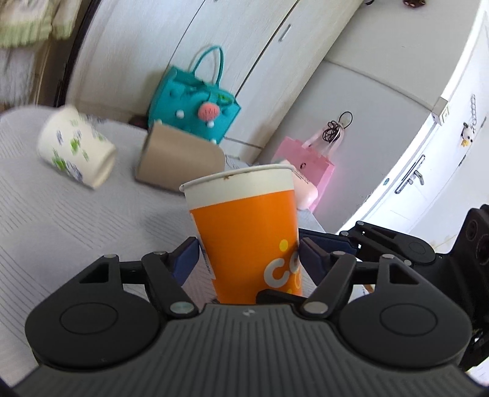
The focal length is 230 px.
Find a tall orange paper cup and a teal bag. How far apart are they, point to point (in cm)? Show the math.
Tall orange paper cup: at (243, 211), depth ≈ 12.4 cm
Teal bag: at (192, 105), depth ≈ 69.1 cm
Difference in the image plane ≈ 33.2 cm
Depth difference = 69.1 - 12.4 = 56.7 cm
Distance = √(difference in the image plane² + depth difference²) = √(33.2² + 56.7²) = 65.7 cm
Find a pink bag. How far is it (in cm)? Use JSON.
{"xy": [308, 156], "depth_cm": 97.9}
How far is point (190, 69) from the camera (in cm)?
78.1
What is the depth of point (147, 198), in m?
0.250
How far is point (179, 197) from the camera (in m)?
0.286
